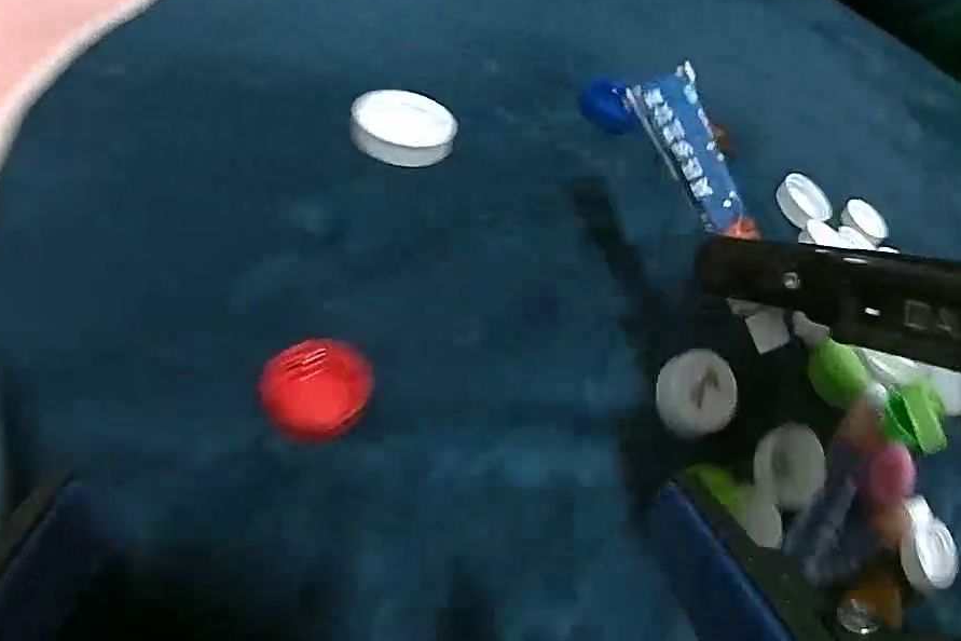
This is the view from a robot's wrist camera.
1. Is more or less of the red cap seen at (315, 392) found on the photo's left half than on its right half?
More.
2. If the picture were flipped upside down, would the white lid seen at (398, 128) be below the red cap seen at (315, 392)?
Yes.
